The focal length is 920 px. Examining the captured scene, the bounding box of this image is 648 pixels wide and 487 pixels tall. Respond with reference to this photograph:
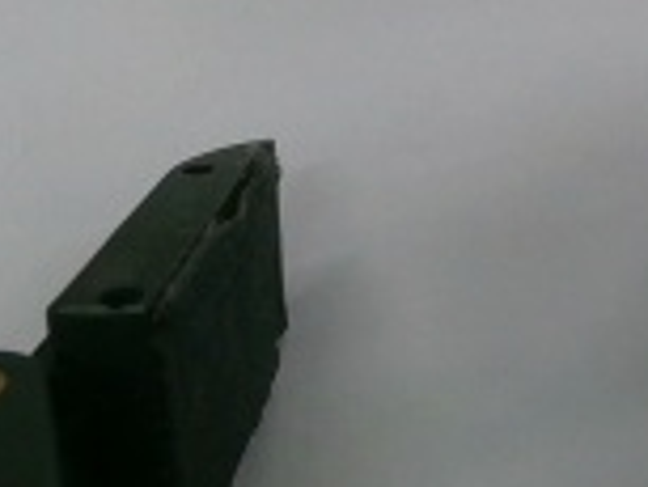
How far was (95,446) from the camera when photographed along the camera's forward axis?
68 millimetres

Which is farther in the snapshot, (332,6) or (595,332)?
(332,6)

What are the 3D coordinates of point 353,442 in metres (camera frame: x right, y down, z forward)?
(0.004, 0.022, 0.104)

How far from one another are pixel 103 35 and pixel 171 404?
7.8 cm

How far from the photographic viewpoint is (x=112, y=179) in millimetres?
121

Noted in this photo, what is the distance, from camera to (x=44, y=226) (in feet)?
0.39

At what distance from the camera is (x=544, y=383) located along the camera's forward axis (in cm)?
10.3

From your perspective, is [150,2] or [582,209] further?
[150,2]

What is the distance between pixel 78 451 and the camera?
0.225ft

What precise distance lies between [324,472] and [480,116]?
49mm

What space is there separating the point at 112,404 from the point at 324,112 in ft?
0.21

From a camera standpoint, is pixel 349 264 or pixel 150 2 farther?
pixel 150 2

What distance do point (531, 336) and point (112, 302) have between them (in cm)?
5.4

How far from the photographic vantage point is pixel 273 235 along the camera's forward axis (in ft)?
0.30

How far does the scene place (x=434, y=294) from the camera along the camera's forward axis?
109 millimetres

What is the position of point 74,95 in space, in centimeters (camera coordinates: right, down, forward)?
(-3.3, -2.0, 12.7)

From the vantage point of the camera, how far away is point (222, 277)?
0.08 meters

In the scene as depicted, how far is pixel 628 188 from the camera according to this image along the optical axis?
0.367ft

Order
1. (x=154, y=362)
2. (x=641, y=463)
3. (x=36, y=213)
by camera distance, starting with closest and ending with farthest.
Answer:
(x=154, y=362) < (x=641, y=463) < (x=36, y=213)

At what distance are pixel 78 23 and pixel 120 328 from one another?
0.08m

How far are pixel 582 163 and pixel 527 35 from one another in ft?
0.07

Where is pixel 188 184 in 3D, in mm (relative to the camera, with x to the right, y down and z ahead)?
(-12, -5, 84)

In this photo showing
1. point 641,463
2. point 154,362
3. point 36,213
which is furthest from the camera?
point 36,213
